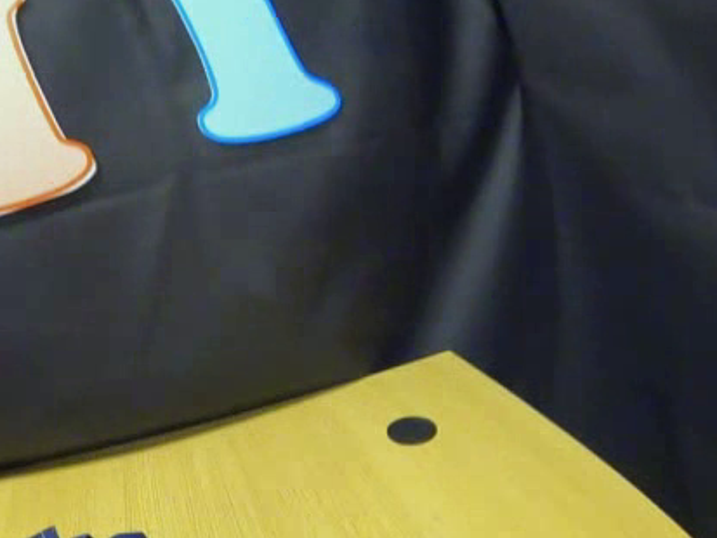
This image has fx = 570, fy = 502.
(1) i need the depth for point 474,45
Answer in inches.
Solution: Depth: 29.4 in.
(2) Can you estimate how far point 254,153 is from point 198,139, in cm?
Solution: My estimate is 6.3 cm.
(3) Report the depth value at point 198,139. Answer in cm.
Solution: Somewhere near 56.1 cm.
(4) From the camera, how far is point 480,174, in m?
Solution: 0.779 m from the camera.
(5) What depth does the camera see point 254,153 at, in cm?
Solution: It's about 59.2 cm away.
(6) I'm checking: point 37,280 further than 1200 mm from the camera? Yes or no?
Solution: No.
